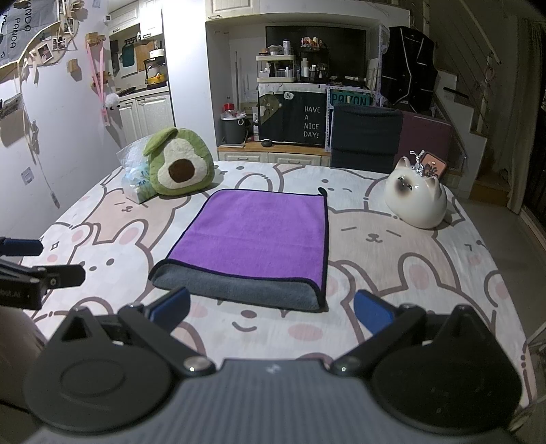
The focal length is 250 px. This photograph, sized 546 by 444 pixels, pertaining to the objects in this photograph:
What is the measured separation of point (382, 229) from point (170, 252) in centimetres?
44.6

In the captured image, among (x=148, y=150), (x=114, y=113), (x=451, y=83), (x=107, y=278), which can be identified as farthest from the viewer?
(x=451, y=83)

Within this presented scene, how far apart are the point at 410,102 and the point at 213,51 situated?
1772 millimetres

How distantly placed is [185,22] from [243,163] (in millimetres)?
1912

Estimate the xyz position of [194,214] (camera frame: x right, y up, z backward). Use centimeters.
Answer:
(-18.6, 4.1, -58.0)

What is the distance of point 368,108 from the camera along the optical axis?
3.784 ft

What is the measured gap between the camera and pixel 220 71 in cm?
205.4

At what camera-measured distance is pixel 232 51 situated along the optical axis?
6.848 feet

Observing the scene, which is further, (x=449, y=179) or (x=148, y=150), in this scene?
(x=449, y=179)

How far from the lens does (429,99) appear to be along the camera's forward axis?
1581 mm

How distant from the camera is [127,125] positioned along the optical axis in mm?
2337

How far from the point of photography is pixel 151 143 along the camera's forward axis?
59.4 cm

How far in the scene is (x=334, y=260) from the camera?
45.2 centimetres

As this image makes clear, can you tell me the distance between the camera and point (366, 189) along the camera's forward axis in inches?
25.65

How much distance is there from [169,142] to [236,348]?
53.4cm

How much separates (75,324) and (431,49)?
7.655 feet

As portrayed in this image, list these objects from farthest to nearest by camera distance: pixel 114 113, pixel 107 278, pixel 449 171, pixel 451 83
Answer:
pixel 449 171, pixel 451 83, pixel 114 113, pixel 107 278

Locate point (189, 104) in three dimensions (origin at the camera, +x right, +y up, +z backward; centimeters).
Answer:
(-78.4, 120.4, -209.5)

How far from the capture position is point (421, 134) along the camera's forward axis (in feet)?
5.316

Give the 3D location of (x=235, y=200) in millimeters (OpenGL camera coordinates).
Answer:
(-91, 74, -607)

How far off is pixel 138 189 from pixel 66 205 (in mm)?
651

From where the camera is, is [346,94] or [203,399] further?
[346,94]
